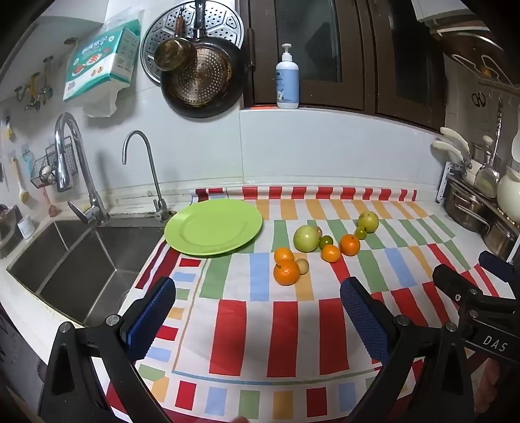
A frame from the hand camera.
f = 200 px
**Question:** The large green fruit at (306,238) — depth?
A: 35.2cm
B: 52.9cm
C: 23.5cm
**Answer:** A

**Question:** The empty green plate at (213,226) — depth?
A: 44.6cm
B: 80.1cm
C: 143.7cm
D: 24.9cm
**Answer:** A

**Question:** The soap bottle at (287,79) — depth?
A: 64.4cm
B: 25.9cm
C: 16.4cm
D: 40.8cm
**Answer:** D

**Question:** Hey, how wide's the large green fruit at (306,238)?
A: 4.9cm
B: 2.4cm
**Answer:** A

